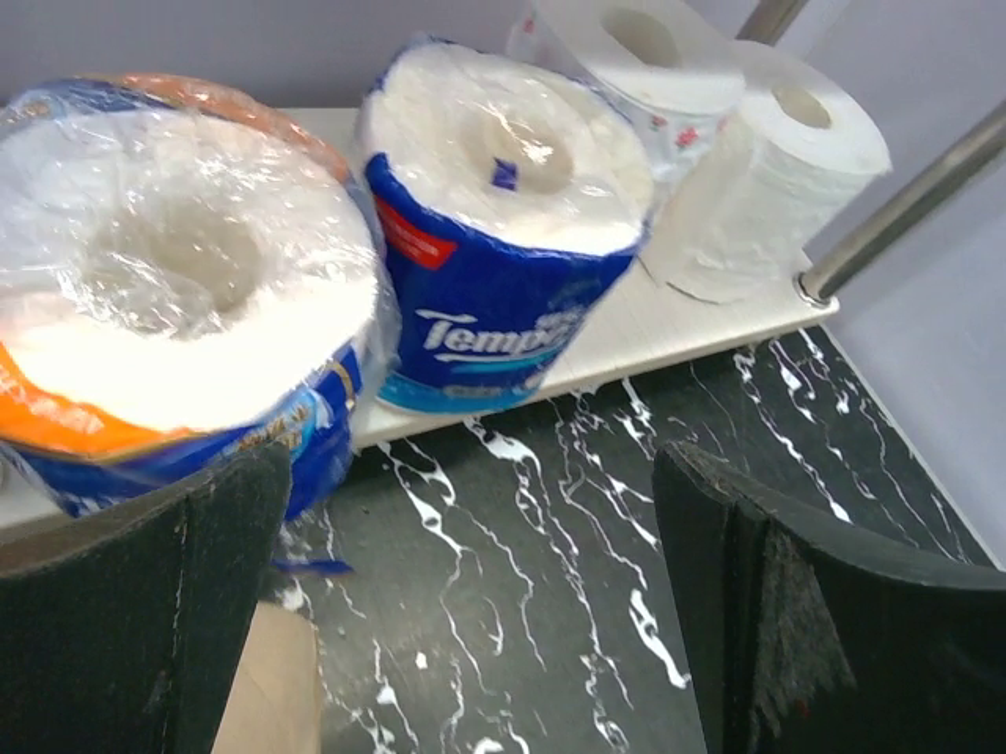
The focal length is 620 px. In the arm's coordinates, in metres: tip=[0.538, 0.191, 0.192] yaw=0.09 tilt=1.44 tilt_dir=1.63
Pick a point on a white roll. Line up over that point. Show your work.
White roll: at (654, 58)
Going straight down, the gripper lands at: (373, 605)
Offset right in the image ≈ 0.077 m
Offset up in the image ≈ 0.197 m
Image right, in the arm's axes = (cos(yaw), sin(yaw)) = (cos(0.09), sin(0.09)) = (0.996, 0.090)
Image up, in the arm's axes = (-sin(yaw), cos(yaw)) = (-0.090, 0.996)
Move = offset right · image right + offset up · image up = 0.077 · (0.996, 0.090) + 0.197 · (-0.090, 0.996) = (0.059, 0.203) m
Target = tip + move = (0.538, 0.191) + (0.059, 0.203) = (0.597, 0.394) m
Length of the move = √(0.059² + 0.203²) = 0.211 m
Already lined up (within 0.02 m)? 0.211 ≥ 0.02, so no
